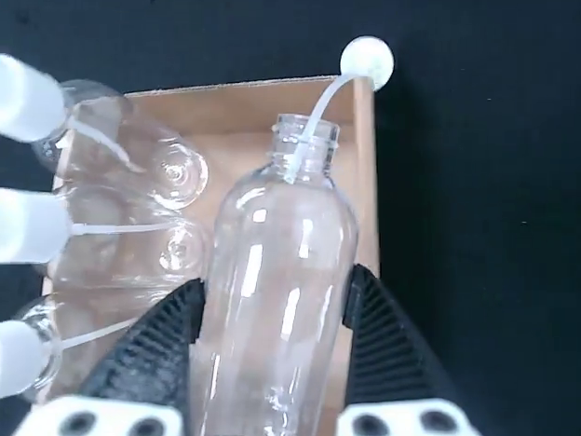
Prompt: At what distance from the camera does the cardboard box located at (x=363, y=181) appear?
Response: Roughly 16.5 centimeters.

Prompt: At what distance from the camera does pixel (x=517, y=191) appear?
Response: Roughly 20.5 centimeters.

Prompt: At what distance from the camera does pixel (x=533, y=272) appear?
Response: Roughly 20.0 centimeters.

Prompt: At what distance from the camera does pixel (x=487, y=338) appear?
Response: Roughly 20.2 centimeters.

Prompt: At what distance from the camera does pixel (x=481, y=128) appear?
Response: Roughly 21.0 centimeters.

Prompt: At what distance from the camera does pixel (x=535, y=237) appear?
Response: Roughly 20.1 centimeters.

